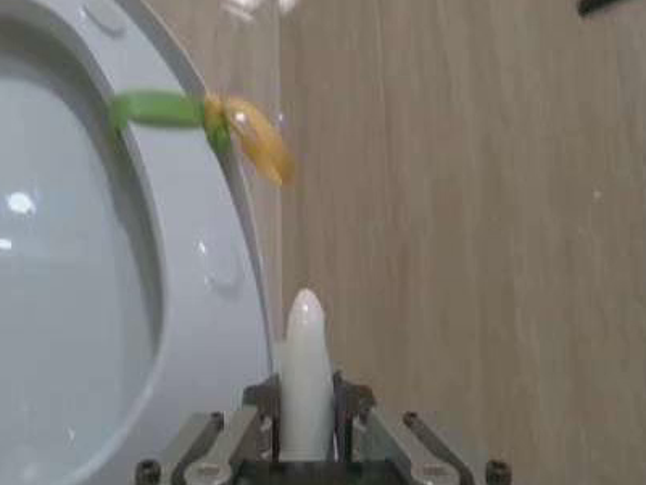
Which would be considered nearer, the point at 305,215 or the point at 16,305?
the point at 16,305

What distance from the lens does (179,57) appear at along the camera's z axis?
1.675 ft

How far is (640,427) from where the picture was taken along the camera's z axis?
0.492m

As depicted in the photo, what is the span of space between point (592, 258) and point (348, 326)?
1.152 ft

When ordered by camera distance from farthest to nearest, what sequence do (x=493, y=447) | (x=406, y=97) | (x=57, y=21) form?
(x=406, y=97) → (x=493, y=447) → (x=57, y=21)

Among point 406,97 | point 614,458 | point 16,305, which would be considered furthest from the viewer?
point 406,97

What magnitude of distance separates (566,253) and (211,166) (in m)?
0.371

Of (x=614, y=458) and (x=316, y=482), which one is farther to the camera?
(x=614, y=458)

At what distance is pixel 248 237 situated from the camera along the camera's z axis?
1.478ft

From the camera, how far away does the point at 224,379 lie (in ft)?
1.249

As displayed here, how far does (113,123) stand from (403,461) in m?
0.379

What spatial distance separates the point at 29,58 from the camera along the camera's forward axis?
441 mm

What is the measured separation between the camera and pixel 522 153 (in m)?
0.611

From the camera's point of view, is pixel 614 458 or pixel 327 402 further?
pixel 614 458

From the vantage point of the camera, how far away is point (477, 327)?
2.064ft

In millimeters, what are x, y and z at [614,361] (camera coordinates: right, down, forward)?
(275, 85, 515)

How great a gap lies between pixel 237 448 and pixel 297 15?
0.931 meters

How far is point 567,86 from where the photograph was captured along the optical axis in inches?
22.87

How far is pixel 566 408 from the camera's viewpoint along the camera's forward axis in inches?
21.36

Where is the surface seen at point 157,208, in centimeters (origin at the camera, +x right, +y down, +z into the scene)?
(-13.3, -2.0, 40.8)

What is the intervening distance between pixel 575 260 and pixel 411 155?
253mm

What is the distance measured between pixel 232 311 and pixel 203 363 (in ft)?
0.142

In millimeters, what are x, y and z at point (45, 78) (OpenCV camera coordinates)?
(-248, -110, 447)
